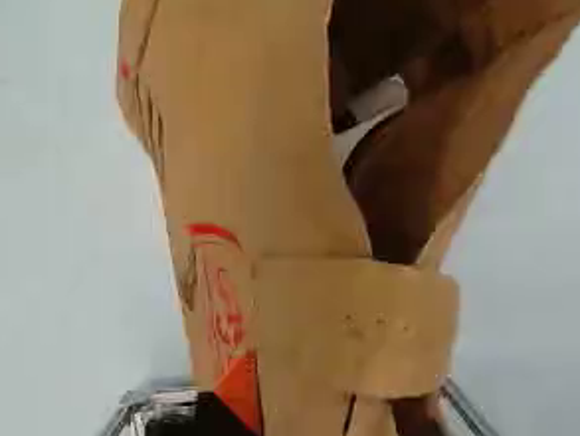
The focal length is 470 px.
The estimated depth of point <305, 435> from the camera is 115 millimeters.
From the look of it, point <26, 355> is 833 millimeters from the camera.
Point <139, 207> has a depth from the camera of 820 millimeters.
Relative to the camera, point <94, 10> sits at a depth of 795 millimeters.
The scene depth at point <551, 407> is 869 millimeters.
